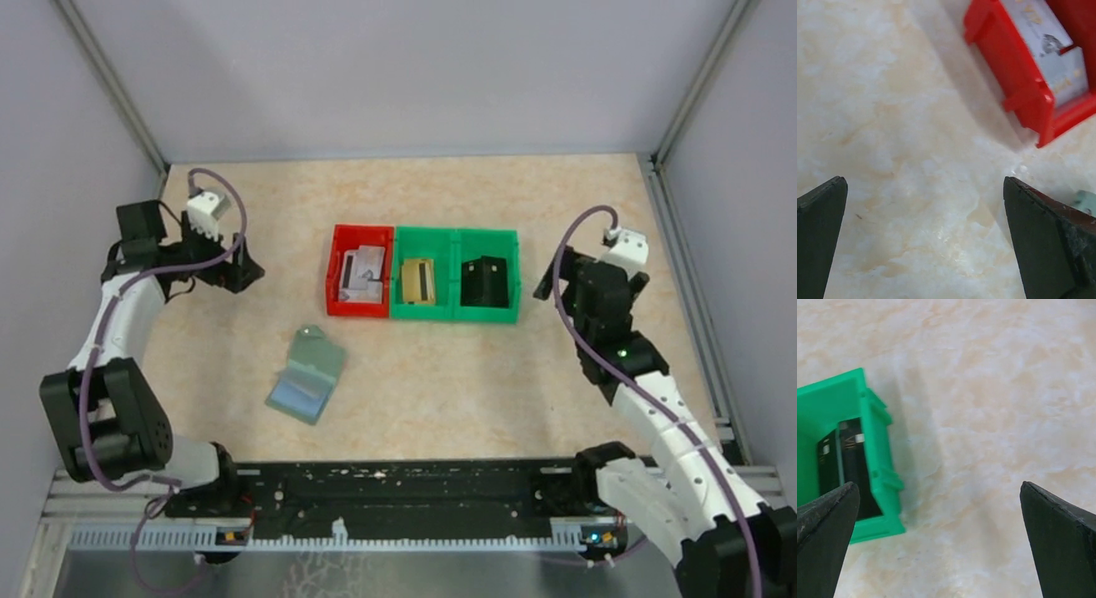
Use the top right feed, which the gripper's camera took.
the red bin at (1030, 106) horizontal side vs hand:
right
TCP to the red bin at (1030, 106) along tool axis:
4.9 inches
